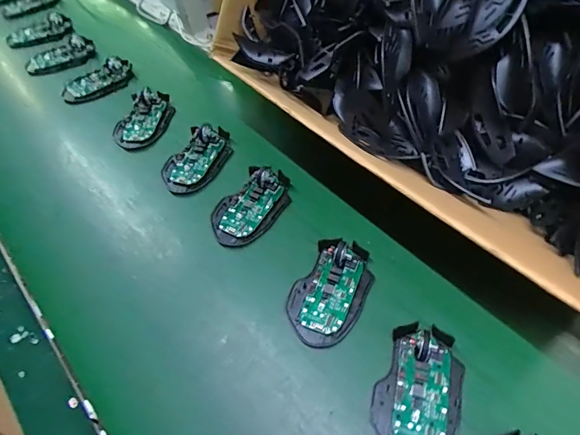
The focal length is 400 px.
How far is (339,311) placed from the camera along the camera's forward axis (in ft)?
1.30

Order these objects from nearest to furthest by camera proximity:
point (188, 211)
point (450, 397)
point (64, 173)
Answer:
point (450, 397), point (188, 211), point (64, 173)

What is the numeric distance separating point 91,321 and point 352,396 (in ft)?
1.02

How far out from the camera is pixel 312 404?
1.173 ft

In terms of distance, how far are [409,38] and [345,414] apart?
1.152 feet

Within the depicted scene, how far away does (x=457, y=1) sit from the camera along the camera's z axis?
0.34 metres

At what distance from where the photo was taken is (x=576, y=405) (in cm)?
34.9

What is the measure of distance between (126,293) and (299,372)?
0.755 ft

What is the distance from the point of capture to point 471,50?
36.6 cm

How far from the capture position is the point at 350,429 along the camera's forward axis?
1.120 feet

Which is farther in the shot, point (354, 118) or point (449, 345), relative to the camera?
point (354, 118)

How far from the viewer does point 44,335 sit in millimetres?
432

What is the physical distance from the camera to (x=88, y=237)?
0.61 meters

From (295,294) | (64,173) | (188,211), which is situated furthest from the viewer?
(64,173)

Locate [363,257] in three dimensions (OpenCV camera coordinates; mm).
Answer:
(81, 44, 431)

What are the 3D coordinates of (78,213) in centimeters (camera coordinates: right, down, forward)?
(-29.8, -0.6, 59.8)

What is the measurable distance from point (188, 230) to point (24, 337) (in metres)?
0.19

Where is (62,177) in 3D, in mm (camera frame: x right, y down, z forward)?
(-304, -54, 570)

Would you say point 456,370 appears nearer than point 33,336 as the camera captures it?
Yes

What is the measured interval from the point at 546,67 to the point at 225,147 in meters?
0.39

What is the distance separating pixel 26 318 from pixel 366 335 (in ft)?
1.15

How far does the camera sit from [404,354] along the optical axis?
14.24 inches

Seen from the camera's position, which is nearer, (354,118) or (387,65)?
(387,65)
